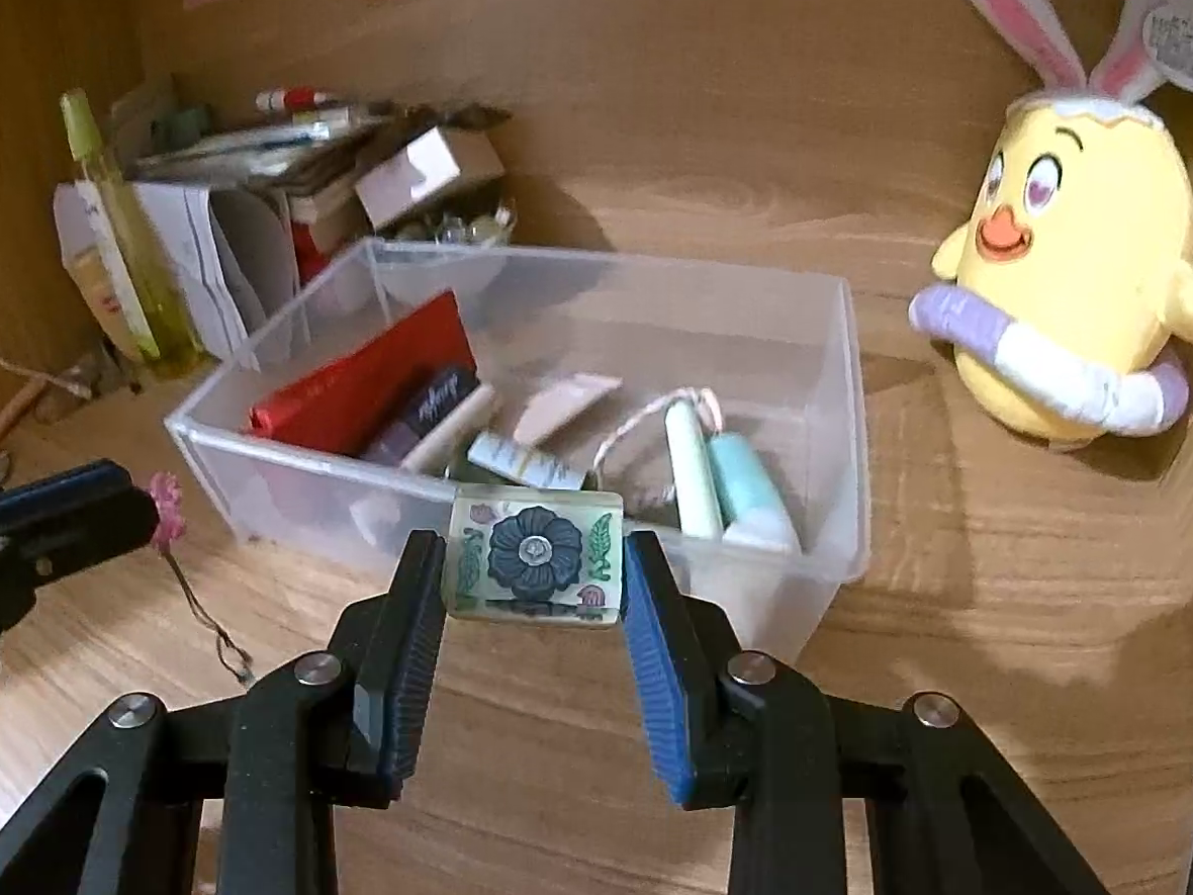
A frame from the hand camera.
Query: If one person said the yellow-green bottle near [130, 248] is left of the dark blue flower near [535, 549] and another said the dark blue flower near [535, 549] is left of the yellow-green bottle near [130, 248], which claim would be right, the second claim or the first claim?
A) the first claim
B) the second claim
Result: A) the first claim
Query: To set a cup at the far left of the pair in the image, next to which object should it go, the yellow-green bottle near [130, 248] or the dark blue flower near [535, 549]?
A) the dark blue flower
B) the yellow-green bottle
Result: B) the yellow-green bottle
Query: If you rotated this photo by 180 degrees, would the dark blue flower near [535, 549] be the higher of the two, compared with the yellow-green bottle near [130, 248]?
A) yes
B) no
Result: A) yes
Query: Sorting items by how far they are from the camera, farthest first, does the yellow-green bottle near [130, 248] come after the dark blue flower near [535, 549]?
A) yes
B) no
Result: B) no
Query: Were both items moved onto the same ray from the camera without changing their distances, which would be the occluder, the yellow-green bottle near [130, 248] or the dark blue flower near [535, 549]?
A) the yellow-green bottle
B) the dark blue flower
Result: B) the dark blue flower
